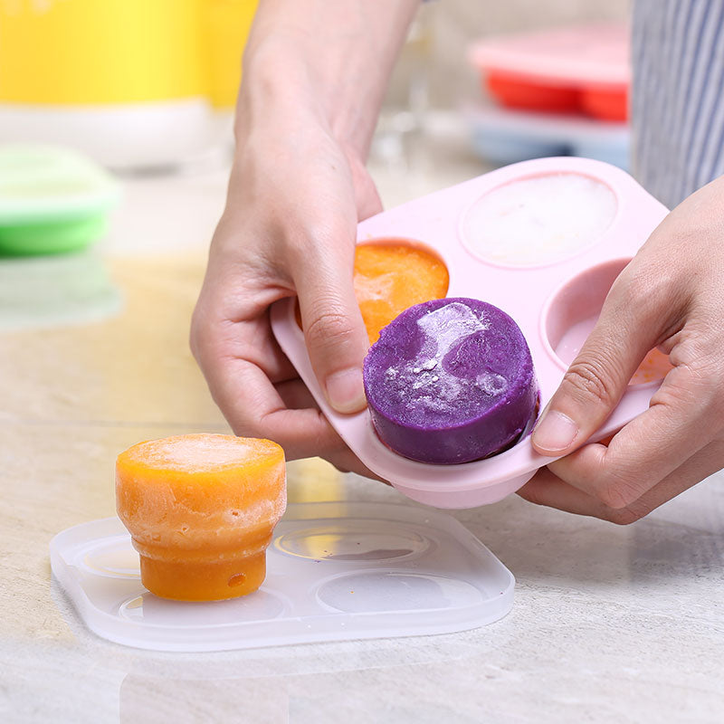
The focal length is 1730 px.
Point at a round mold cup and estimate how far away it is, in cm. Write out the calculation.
Location: (538, 220)
Opposite edges: (461, 238), (616, 202)
Apparent size = sqrt((616 - 461)^2 + (238 - 202)^2) = 159 px
Real size ≈ 6.5 cm
Distance from the camera = focal length * real size / apparent size = 1730 * 6.5 / 159 = 70.7 cm
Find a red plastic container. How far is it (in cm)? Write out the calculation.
Location: (558, 70)
Opposite edges: (473, 64), (629, 73)
Apparent size = sqrt((629 - 473)^2 + (73 - 64)^2) = 156 px
Real size ≈ 11.9 cm
Distance from the camera = focal length * real size / apparent size = 1730 * 11.9 / 156 = 132.0 cm
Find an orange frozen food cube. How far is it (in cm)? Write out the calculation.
Location: (201, 511)
Opposite edges: (194, 600), (206, 433)
Apparent size = sqrt((206 - 194)^2 + (600 - 433)^2) = 167 px
Real size ≈ 5.7 cm
Distance from the camera = focal length * real size / apparent size = 1730 * 5.7 / 167 = 59.0 cm
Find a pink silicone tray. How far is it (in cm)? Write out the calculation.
Location: (513, 290)
Opposite edges: (383, 475), (603, 163)
Apparent size = sqrt((603 - 383)^2 + (475 - 163)^2) = 382 px
Real size ≈ 14.8 cm
Distance from the camera = focal length * real size / apparent size = 1730 * 14.8 / 382 = 67.0 cm
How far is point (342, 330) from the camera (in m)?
0.652
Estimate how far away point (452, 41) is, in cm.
160.1
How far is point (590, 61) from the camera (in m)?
1.278
